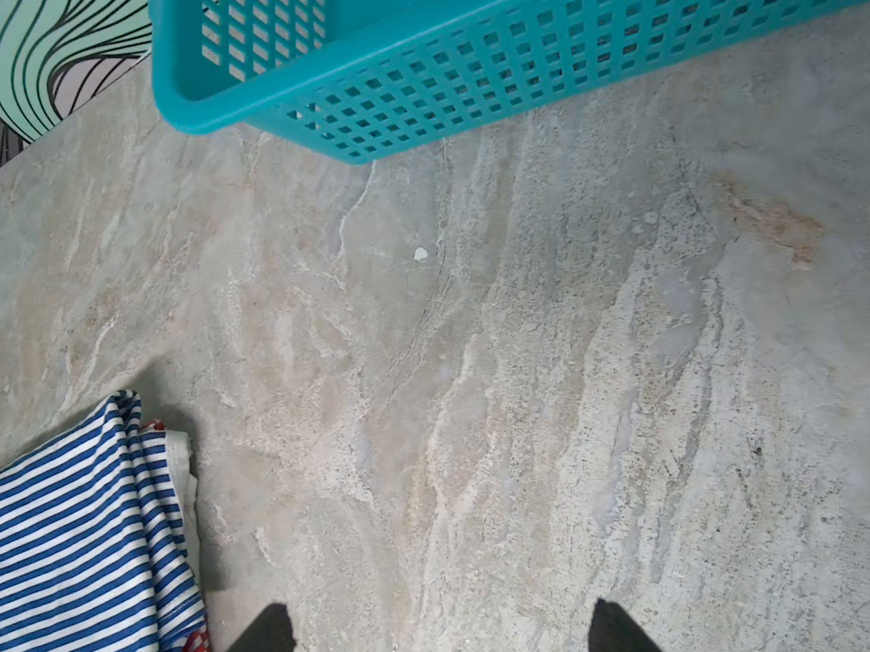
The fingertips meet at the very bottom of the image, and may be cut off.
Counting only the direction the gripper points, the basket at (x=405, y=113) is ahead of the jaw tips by 20 centimetres.
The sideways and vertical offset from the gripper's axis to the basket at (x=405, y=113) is 1 centimetre to the left and 10 centimetres up.
